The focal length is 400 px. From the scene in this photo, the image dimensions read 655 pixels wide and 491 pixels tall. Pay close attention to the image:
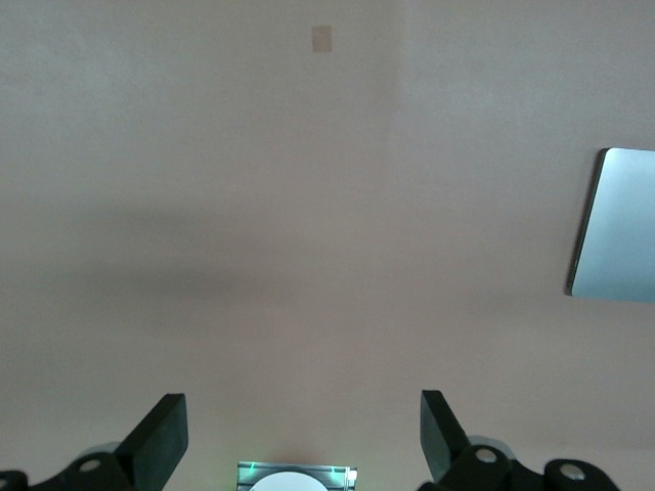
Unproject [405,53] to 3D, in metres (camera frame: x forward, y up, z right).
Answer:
(0.490, 0.244, 0.093)

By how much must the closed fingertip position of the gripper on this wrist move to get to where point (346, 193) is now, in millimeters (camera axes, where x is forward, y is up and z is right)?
(369, 138, 31)

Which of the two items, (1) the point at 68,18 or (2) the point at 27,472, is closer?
(1) the point at 68,18

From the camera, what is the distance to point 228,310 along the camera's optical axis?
57.5cm

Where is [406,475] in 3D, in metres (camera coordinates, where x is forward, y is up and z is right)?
(0.656, -0.376, 0.127)

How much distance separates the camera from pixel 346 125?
511 millimetres

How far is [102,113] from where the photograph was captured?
19.79 inches

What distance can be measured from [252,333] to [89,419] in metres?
0.305

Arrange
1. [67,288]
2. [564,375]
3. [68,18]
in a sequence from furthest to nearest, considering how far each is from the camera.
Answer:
[564,375] → [67,288] → [68,18]

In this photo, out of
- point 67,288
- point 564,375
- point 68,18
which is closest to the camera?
point 68,18

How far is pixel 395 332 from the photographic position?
1.928 ft

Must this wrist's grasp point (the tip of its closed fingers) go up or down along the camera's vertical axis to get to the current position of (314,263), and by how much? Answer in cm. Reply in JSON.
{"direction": "up", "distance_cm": 4.3}

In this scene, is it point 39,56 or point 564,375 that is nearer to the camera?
point 39,56

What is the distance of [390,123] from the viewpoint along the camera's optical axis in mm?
511

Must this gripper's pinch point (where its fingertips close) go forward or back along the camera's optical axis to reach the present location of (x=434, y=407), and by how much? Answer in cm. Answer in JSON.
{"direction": "back", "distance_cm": 3.3}

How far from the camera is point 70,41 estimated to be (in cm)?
48.1

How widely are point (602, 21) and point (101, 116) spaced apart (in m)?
0.636

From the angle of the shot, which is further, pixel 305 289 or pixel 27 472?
pixel 27 472

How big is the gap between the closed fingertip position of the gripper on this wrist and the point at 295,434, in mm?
525

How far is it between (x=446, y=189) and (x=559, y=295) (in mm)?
235

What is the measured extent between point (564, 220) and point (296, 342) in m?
0.418

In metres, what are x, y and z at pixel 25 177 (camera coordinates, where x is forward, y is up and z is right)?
(0.522, 0.096, -0.406)

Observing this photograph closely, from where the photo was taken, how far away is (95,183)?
525mm

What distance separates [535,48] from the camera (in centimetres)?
49.0

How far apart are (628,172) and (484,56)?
25.1 centimetres

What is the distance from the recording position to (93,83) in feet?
1.619

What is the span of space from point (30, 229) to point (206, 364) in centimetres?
30.8
